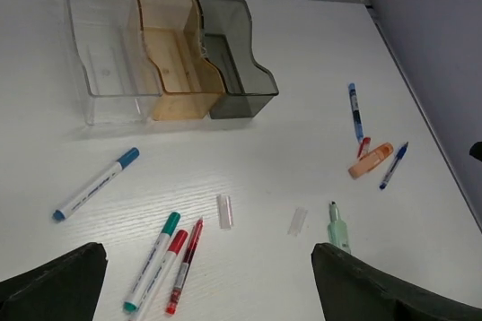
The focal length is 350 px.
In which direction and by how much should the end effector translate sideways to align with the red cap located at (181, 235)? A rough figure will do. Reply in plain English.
Estimate: 0.04 m to the left.
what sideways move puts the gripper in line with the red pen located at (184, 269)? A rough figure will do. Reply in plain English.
I'd say 0.04 m to the left.
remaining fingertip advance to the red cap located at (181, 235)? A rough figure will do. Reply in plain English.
0.15 m along the approach axis.
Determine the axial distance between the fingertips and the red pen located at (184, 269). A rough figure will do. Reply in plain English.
0.12 m ahead.
